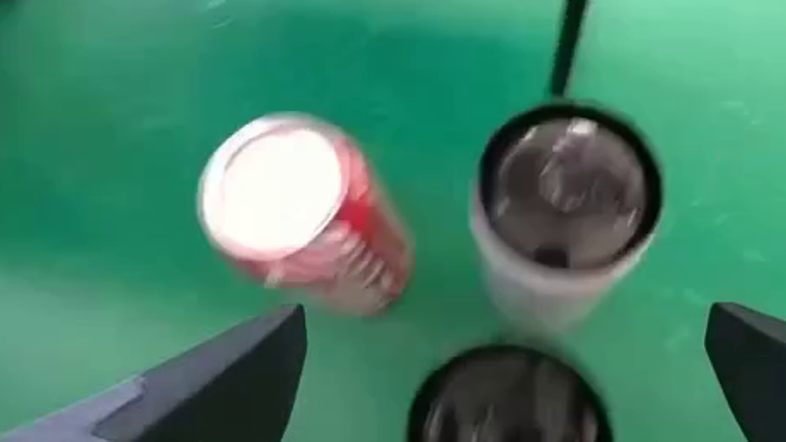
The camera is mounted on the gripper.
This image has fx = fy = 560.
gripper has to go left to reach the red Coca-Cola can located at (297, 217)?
Yes
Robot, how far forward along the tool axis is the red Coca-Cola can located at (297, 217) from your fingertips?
3.7 inches
